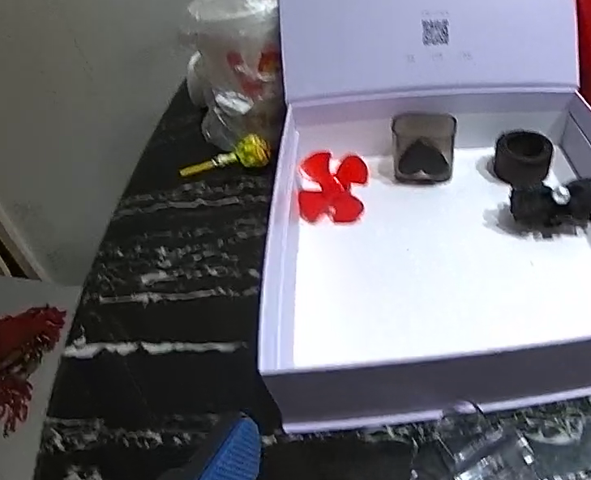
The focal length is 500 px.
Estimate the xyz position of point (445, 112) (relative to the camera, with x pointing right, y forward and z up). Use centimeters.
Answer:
(10.9, 35.6, 9.8)

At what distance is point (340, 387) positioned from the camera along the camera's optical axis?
216mm

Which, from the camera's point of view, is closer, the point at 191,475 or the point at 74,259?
the point at 191,475

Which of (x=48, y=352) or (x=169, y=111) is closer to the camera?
(x=169, y=111)

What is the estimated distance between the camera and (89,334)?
32.6cm

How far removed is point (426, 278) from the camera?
0.30 meters

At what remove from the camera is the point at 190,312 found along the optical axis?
320mm

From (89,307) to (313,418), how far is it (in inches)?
7.69

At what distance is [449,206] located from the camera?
338 mm

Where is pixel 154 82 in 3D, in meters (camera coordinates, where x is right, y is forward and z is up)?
(-0.196, 0.624, 0.206)

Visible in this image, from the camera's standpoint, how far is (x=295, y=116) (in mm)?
369

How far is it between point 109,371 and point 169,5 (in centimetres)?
44.0

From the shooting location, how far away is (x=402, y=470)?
22.1 centimetres

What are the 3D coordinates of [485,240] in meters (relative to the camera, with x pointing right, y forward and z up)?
(0.123, 0.309, 0.000)

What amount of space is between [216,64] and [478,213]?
0.23 m

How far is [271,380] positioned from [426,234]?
0.528ft

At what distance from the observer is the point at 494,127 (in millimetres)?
361

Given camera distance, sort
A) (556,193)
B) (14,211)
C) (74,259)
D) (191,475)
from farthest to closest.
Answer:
(74,259) → (14,211) → (556,193) → (191,475)

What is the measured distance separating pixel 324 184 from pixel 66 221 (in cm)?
63.8

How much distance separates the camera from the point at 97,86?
0.63m

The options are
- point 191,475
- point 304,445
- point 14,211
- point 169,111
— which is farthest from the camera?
point 14,211

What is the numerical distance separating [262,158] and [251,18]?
114 millimetres

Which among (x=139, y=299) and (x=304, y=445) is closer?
(x=304, y=445)
